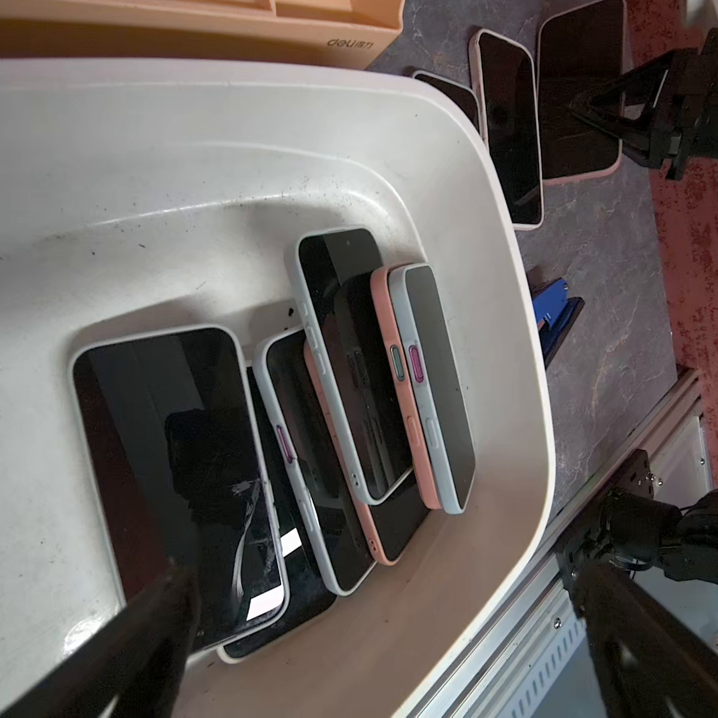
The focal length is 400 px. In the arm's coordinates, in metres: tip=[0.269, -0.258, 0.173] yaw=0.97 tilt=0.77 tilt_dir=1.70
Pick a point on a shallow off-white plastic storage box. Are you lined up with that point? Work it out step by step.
Shallow off-white plastic storage box: at (53, 207)
Going straight down, the gripper lands at: (235, 465)
Error right in the picture ≈ -0.073 m
Error up in the picture ≈ 0.112 m
Picture right, in the arm's axes = (cos(yaw), sin(yaw)) = (cos(0.97), sin(0.97)) = (0.565, 0.825)
Picture up, in the arm's axes = (-sin(yaw), cos(yaw)) = (-0.825, 0.565)
Move = error right · picture right + error up · picture up = -0.073 · (0.565, 0.825) + 0.112 · (-0.825, 0.565) = (-0.134, 0.003) m
Goal = tip + move = (0.269, -0.258) + (-0.134, 0.003) = (0.135, -0.255) m
Distance to move = √((-0.134)² + 0.003²) = 0.134 m
Lined up (within 0.02 m)? 0.134 ≥ 0.02, so no
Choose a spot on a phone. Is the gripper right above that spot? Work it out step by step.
Phone: at (499, 58)
Going straight down, the gripper lands at: (235, 465)
Error right in the picture ≈ 0.226 m
Error up in the picture ≈ 0.299 m
Picture right, in the arm's axes = (cos(yaw), sin(yaw)) = (cos(0.97), sin(0.97)) = (0.565, 0.825)
Picture up, in the arm's axes = (-sin(yaw), cos(yaw)) = (-0.825, 0.565)
Move = error right · picture right + error up · picture up = 0.226 · (0.565, 0.825) + 0.299 · (-0.825, 0.565) = (-0.119, 0.355) m
Goal = tip + move = (0.269, -0.258) + (-0.119, 0.355) = (0.150, 0.097) m
Distance to move = √((-0.119)² + 0.355²) = 0.374 m
Lined up (within 0.02 m)? 0.374 ≥ 0.02, so no
